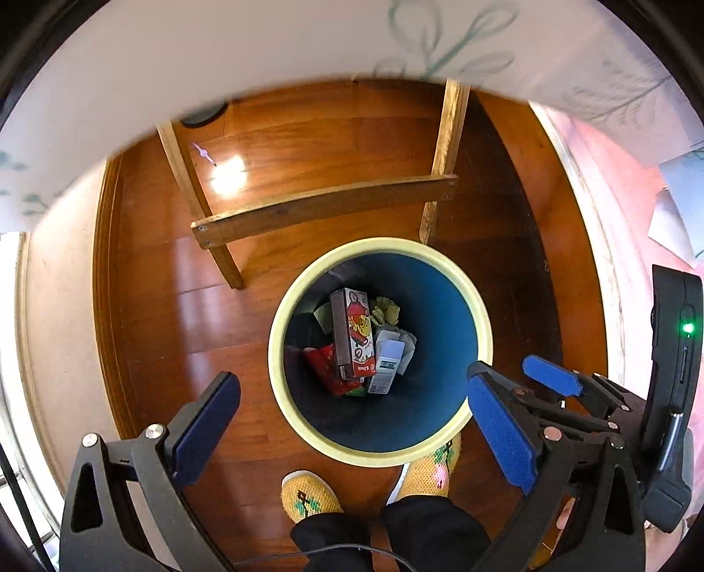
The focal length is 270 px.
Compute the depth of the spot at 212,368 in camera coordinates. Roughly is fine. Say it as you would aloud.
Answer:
Forty-six centimetres.
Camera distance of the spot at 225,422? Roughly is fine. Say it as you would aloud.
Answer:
Nine centimetres.
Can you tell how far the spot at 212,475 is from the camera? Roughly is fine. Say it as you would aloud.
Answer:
Forty-four centimetres.
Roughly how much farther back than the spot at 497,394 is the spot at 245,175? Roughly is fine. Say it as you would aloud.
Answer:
Forty-two centimetres.
